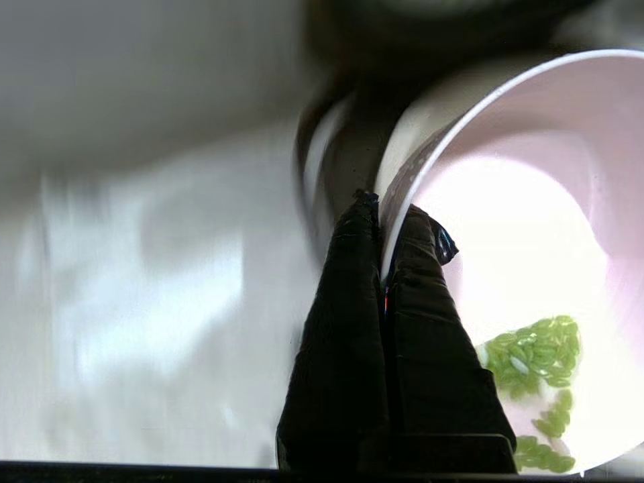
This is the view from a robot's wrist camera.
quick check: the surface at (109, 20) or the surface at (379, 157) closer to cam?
the surface at (379, 157)
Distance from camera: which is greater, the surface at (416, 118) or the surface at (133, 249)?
the surface at (133, 249)
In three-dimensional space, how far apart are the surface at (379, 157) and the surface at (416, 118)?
4.4 cm
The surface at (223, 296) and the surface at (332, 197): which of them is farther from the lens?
the surface at (223, 296)
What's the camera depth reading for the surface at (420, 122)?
28.6 cm
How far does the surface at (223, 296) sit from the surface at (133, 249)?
9.1 cm
